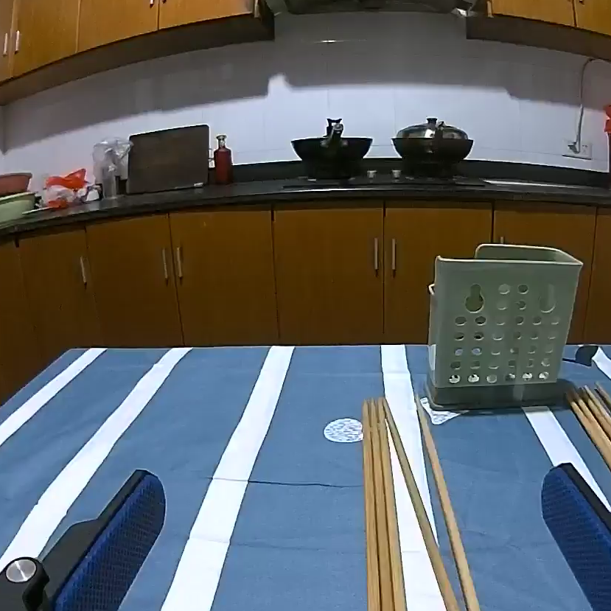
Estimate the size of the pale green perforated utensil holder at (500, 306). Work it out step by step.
Physical size ≈ 15.7 cm
Edges: (501, 406), (506, 245)
Size in pixels = √((506 − 501)² + (406 − 245)²) = 161 px
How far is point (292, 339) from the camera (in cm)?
167.4
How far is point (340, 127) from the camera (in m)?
1.50
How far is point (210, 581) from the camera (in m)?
0.23
